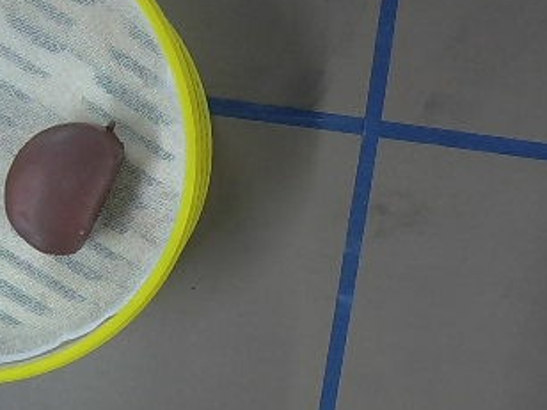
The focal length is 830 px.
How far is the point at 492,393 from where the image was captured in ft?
1.664

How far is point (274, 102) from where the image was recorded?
0.491 metres

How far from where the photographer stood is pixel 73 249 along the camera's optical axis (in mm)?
396

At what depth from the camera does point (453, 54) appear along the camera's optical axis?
0.493 meters

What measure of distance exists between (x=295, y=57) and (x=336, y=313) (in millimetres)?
153

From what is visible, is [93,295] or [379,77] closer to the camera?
[93,295]

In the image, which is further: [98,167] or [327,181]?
[327,181]

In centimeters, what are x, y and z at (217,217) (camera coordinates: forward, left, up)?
(49.4, 3.3, -0.8)

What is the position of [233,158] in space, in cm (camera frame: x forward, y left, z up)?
(49.2, 2.4, 2.7)

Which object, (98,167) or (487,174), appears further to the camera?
(487,174)

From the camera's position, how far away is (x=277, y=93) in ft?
1.609

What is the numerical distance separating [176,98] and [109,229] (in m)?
0.071

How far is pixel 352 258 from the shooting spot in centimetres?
49.8

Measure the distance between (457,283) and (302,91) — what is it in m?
0.148

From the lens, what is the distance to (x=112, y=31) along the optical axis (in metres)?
0.396

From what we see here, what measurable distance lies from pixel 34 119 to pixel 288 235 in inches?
6.54

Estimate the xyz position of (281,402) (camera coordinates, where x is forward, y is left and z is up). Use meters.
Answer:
(0.503, -0.005, -0.122)

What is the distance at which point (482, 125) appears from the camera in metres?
0.496

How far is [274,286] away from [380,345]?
0.247ft

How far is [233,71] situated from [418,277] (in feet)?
0.540

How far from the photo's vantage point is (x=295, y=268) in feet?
1.632
